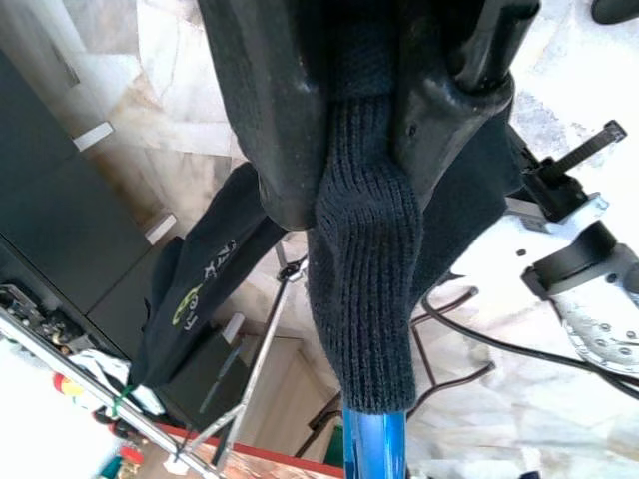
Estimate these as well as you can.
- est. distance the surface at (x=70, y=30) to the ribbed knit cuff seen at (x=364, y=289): 146.5 cm
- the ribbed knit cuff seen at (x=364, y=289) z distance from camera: 6.5 cm
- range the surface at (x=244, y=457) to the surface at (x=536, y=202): 96.3 cm
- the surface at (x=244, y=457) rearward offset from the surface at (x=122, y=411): 23.8 cm
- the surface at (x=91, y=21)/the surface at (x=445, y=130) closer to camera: The surface at (x=445, y=130)
